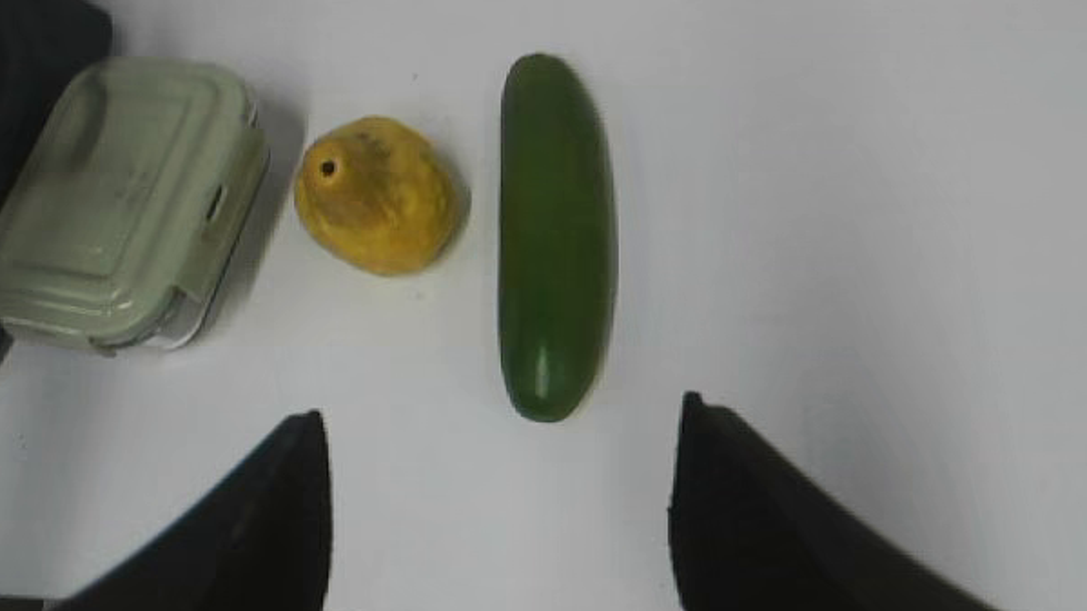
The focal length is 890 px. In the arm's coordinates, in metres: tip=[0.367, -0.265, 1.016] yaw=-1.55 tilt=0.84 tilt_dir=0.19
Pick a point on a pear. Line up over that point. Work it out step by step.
Pear: at (380, 194)
Spot straight below the gripper: (613, 588)
Offset right in the picture ≈ -0.084 m
Offset up in the picture ≈ 0.154 m
Picture right, in the arm's axes = (cos(yaw), sin(yaw)) = (cos(-1.55), sin(-1.55)) = (0.021, -1.000)
Picture up, in the arm's axes = (-sin(yaw), cos(yaw)) = (1.000, 0.021)
Move = offset right * picture right + offset up * picture up = -0.084 * (0.021, -1.000) + 0.154 * (1.000, 0.021) = (0.152, 0.087) m
New position = tip + move = (0.367, -0.265) + (0.152, 0.087) = (0.519, -0.178) m
Distance to move = sqrt(0.152^2 + 0.087^2) = 0.175 m
Lined up already (within 0.02 m)? 0.175 >= 0.02, so no
